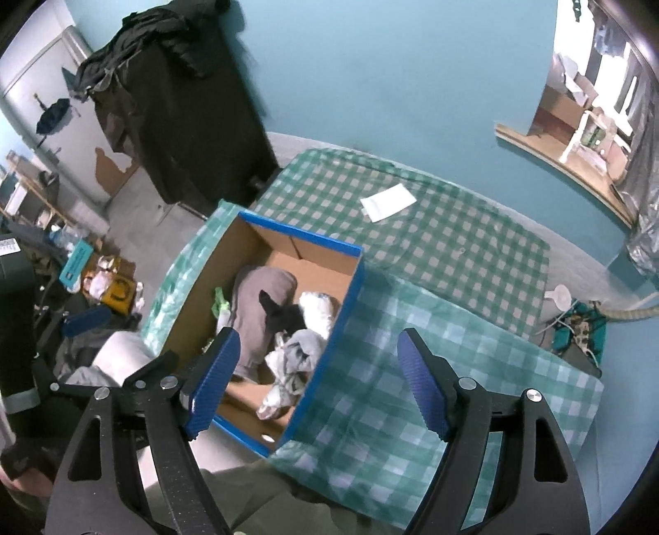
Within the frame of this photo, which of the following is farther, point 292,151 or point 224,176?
point 292,151

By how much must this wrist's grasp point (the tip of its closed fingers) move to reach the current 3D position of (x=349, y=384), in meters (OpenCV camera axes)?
(0.047, 0.150, 0.240)

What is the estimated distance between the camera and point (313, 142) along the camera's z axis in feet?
3.528

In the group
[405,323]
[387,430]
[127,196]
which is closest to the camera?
[387,430]

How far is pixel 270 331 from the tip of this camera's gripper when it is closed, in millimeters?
285

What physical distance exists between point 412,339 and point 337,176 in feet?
3.276

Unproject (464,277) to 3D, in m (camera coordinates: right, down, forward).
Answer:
(0.480, 0.038, 0.738)

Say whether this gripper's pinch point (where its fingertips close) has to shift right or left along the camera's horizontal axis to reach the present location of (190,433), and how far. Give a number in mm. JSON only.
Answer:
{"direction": "left", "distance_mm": 44}

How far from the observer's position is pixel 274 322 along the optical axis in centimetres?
36.7

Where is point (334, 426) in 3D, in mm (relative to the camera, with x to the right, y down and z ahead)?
(25, 252, 340)

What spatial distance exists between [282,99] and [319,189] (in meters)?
0.443

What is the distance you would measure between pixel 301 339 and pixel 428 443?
0.270 meters

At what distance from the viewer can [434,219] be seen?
0.836 metres

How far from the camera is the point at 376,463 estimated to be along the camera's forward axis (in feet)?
0.991

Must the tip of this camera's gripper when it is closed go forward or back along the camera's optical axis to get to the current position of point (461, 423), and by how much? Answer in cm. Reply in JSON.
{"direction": "back", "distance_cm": 7.1}

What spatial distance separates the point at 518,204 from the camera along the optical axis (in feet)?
2.293

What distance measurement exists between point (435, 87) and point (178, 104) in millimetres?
875

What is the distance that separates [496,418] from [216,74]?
45.69 inches

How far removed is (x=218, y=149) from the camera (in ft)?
3.180

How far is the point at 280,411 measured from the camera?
0.357 meters

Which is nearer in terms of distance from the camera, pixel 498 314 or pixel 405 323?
pixel 405 323

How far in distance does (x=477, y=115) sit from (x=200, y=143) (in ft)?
3.310

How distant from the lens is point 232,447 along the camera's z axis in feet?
1.984

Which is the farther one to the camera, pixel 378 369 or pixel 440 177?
pixel 440 177

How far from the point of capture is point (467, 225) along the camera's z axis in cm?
80.8

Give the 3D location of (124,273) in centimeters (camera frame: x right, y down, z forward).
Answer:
(-134.7, 5.4, 138.5)

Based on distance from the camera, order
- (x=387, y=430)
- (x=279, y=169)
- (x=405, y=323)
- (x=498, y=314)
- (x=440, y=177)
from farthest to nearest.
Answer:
(x=279, y=169) > (x=440, y=177) > (x=498, y=314) > (x=405, y=323) > (x=387, y=430)
